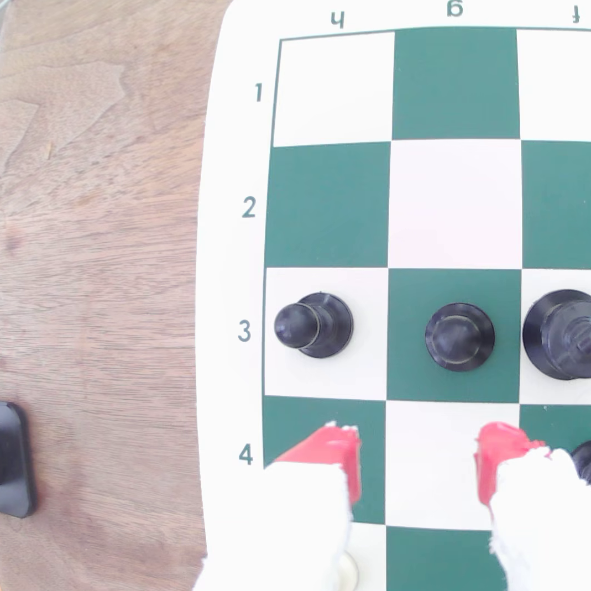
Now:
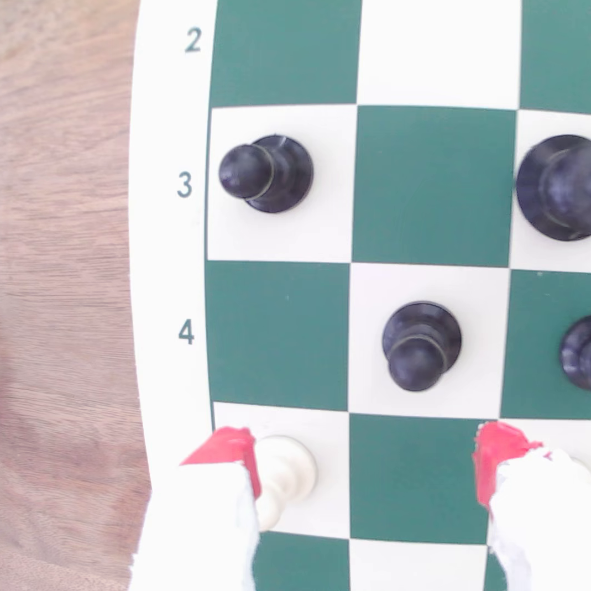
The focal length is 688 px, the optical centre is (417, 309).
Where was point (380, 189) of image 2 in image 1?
[409, 339]
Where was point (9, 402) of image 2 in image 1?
[79, 503]
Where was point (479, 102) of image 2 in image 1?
[489, 264]
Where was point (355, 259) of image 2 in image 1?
[389, 397]
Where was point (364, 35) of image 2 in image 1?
[394, 205]
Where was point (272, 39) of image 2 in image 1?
[317, 207]
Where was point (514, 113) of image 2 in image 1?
[519, 272]
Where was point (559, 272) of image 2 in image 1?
[560, 405]
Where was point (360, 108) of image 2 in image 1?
[390, 270]
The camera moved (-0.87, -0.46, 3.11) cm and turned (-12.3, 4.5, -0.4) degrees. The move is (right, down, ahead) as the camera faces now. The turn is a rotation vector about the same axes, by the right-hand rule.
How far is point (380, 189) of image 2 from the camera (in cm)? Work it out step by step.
Same point in image 1: (409, 339)
Lens distortion: small
With the camera's turn undone = (409, 339) rotated by (12.3, -4.5, 0.4) degrees = (354, 190)
Parallax in x = 354 − 380 = -26 px
Pixels from centre = 354 − 417 = -63 px
Depth = (focal length × move right − pixels from centre × move ahead) ÷ parallax = (688 × (-0.87) − (-63) × 3.11) ÷ (-26) = (-598.56 − (-195.93)) ÷ (-26) = -402.63 ÷ (-26) = 15.5 cm
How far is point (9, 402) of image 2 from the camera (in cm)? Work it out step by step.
Same point in image 1: (79, 503)
Lens distortion: too large to triangulate
Depth by eye ≈ 18.2 cm
